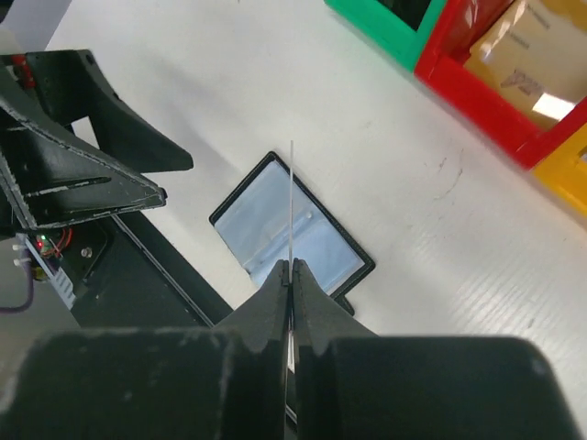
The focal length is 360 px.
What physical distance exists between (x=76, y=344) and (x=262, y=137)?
36.0 cm

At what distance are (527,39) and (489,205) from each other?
132 millimetres

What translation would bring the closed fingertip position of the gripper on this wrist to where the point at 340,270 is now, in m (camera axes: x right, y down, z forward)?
(0.043, 0.024, 0.171)

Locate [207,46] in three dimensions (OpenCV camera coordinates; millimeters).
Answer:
(-103, -212, 422)

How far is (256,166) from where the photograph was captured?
1.225ft

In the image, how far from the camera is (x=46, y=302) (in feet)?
1.57

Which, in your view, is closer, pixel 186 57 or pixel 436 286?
pixel 436 286

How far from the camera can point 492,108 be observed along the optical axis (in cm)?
26.0

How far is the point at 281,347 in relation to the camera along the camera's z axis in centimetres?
6.7

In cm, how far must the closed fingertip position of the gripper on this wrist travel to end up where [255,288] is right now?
22.2

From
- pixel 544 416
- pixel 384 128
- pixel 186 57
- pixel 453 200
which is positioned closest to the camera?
pixel 544 416

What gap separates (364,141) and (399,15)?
4.58 inches

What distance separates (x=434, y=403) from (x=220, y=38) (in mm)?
462

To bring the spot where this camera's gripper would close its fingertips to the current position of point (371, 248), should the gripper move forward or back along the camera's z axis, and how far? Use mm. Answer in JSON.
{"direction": "forward", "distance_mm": 172}

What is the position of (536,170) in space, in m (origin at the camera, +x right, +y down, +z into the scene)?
(0.170, -0.038, 0.250)

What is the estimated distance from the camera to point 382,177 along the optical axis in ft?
1.07

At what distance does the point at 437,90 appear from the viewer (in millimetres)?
289

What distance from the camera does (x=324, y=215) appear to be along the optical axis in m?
0.34

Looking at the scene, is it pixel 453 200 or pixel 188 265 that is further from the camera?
pixel 188 265

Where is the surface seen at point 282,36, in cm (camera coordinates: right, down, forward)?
(-1.2, -20.3, 38.3)

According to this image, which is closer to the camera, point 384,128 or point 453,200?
point 453,200

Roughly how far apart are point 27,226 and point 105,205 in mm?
45

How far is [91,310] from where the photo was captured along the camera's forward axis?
44.0cm

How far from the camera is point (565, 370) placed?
0.26 m

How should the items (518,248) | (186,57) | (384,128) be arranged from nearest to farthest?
(518,248) → (384,128) → (186,57)

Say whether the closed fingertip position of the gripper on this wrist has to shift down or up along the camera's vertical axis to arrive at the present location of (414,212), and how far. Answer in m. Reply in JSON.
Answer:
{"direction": "up", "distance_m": 0.028}

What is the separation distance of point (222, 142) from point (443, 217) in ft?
0.80
